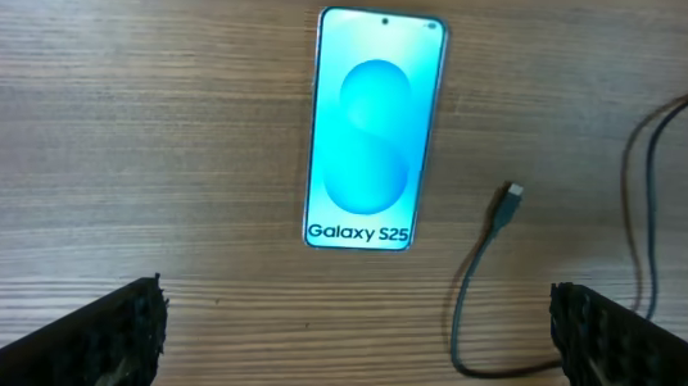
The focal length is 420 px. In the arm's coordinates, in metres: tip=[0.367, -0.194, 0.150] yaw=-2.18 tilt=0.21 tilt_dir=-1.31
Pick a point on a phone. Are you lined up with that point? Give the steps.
Phone: at (381, 48)
Going straight down, the gripper lands at: (329, 136)
Gap right in the image ≈ 0.029 m
Gap up in the image ≈ 0.049 m
Image right, in the arm's axes = (cos(yaw), sin(yaw)) = (cos(-2.18), sin(-2.18)) = (-0.572, -0.820)
Image up, in the arm's axes = (-sin(yaw), cos(yaw)) = (0.820, -0.572)
Move = gap right × image right + gap up × image up = 0.029 × (-0.572, -0.820) + 0.049 × (0.820, -0.572) = (0.024, -0.052) m
Target = tip + move = (0.367, -0.194) + (0.024, -0.052) = (0.391, -0.246) m
Distance to move = √(0.024² + (-0.052)²) = 0.057 m
Lined up (within 0.02 m)? 0.057 ≥ 0.02, so no
